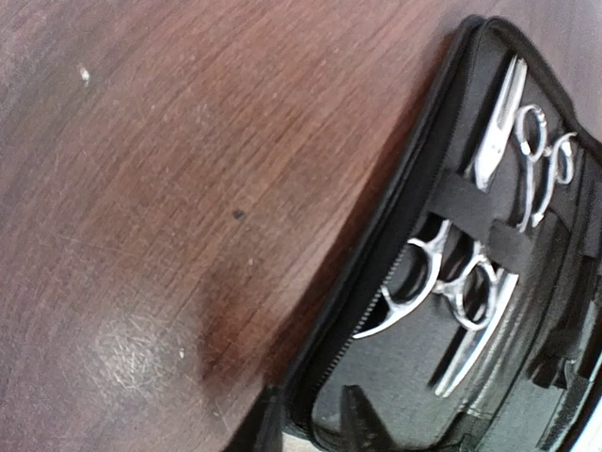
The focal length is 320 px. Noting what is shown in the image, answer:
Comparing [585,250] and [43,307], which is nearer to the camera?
[43,307]

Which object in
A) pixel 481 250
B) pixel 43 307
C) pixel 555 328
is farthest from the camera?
pixel 555 328

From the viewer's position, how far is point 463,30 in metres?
0.123

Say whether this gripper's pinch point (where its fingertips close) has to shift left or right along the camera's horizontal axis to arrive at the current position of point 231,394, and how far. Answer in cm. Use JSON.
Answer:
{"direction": "left", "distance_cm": 3.1}

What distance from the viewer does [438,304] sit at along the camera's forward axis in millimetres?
123

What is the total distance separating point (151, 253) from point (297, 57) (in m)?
0.092

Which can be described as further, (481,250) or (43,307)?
(481,250)

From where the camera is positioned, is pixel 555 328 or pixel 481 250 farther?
pixel 555 328

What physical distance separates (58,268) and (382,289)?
11.9cm

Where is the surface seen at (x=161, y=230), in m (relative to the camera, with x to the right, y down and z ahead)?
(-0.051, -0.002, 0.101)

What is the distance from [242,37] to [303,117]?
0.042 m

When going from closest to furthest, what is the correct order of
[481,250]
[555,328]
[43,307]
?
[43,307], [481,250], [555,328]

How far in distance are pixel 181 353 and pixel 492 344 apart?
0.465ft

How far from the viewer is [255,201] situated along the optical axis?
0.358 feet

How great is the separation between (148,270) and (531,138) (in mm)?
189

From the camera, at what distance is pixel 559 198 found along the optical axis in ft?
0.468

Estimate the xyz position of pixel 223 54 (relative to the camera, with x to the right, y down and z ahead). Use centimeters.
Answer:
(-3.3, -6.9, 10.4)

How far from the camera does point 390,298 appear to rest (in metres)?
0.114

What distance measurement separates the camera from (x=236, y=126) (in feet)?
0.350

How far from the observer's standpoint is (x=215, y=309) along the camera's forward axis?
0.106 metres

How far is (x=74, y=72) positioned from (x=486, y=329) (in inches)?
8.07

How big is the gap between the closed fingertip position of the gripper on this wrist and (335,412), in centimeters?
3.2

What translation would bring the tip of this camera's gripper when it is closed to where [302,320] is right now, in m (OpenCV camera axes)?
(-0.004, -0.022, 0.021)

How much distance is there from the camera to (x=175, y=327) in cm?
10.3

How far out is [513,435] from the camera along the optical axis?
0.148m

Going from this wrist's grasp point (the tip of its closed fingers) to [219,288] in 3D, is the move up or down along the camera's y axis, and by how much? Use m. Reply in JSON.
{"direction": "up", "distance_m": 0.034}

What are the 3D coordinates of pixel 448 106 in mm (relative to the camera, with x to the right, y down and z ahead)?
(58, -53, 115)
